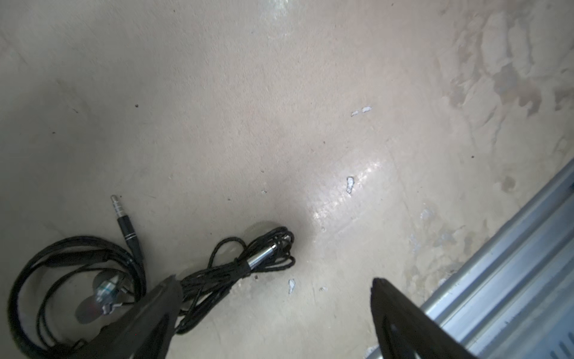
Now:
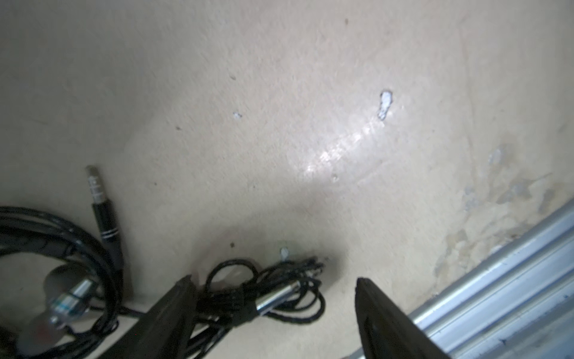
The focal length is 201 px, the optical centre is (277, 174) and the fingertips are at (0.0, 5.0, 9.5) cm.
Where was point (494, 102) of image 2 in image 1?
[415, 182]
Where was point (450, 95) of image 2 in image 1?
[387, 179]
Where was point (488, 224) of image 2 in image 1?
[432, 262]
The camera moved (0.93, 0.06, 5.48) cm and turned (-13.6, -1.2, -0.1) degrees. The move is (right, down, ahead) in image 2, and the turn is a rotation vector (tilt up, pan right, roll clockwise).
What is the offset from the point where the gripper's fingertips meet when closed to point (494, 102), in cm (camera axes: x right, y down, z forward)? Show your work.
Same point in image 1: (415, 182)
Lens distortion: small
With the camera's turn undone = (415, 182) rotated by (13.6, 1.2, 0.1) degrees = (424, 134)
Shift in x = 424 - 494 = -70 px
Pixels from centre = 424 - 277 = 147 px
Depth = (focal length · move right - pixels from centre · move ahead) / shift = (201 · 0.93 - 147 · 5.48) / (-70) = (186.93 - 805.56) / (-70) = -618.63 / (-70) = 8.8 cm
Right of the camera ≈ 9.6 cm
Down from the camera ≈ -2.9 cm
From the fingertips = (right, down, depth) - fingertips = (9.6, -2.9, 8.8) - (0.0, 5.0, 9.5) = (9.6, -7.9, -0.7) cm
Is that point where the fingertips would close? no
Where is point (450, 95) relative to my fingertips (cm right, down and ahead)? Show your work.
Same point in image 1: (387, 179)
Lens distortion: small
With the camera's turn undone = (387, 179) rotated by (13.6, 1.2, 0.1) degrees = (395, 131)
Shift in x = 395 - 450 = -55 px
Pixels from centre = 395 - 277 = 118 px
Depth = (focal length · move right - pixels from centre · move ahead) / shift = (201 · 0.93 - 118 · 5.48) / (-55) = (186.93 - 646.64) / (-55) = -459.71 / (-55) = 8.4 cm
Right of the camera ≈ 7.2 cm
Down from the camera ≈ -3.1 cm
From the fingertips = (right, down, depth) - fingertips = (7.2, -3.1, 8.4) - (0.0, 5.0, 9.5) = (7.2, -8.1, -1.1) cm
Is that point where the fingertips would close? no
